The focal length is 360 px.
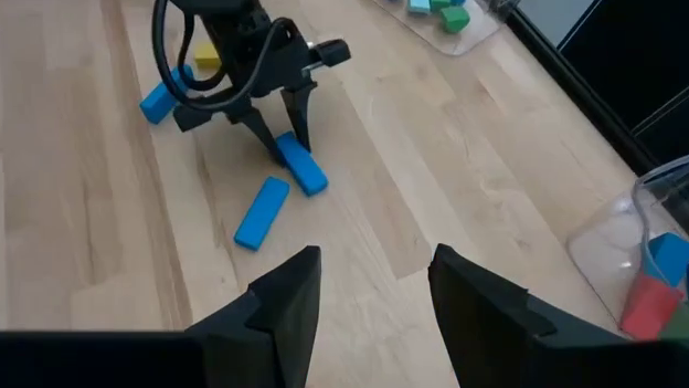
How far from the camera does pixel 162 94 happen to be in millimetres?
398

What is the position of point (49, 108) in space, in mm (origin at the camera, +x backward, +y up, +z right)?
(-400, 96, -334)

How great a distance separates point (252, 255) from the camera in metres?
0.348

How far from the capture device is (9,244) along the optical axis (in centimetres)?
32.7

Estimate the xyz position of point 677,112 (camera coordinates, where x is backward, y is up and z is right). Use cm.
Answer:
(-121.6, 28.1, 114.6)

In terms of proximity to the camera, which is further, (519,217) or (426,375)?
(519,217)

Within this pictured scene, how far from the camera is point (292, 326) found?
0.068m

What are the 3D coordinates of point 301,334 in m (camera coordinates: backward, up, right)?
(-0.077, -0.030, -0.009)

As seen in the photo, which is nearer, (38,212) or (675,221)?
(38,212)

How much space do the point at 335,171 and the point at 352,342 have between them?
0.179m

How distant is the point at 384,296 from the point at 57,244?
0.313 m

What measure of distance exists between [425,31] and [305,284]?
539mm

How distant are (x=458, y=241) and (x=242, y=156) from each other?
0.254 meters

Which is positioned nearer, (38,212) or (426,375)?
(426,375)

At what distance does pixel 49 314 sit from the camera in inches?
11.96

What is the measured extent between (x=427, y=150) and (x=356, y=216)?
4.97 inches

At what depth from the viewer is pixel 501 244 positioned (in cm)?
38.2

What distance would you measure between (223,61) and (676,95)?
1533mm

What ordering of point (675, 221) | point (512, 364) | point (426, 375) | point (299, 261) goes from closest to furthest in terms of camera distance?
point (512, 364) < point (299, 261) < point (426, 375) < point (675, 221)

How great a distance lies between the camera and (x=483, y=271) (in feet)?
0.282

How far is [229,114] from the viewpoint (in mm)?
345

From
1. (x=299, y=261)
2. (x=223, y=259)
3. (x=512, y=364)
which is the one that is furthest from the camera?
(x=223, y=259)

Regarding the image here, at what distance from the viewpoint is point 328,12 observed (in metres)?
0.530
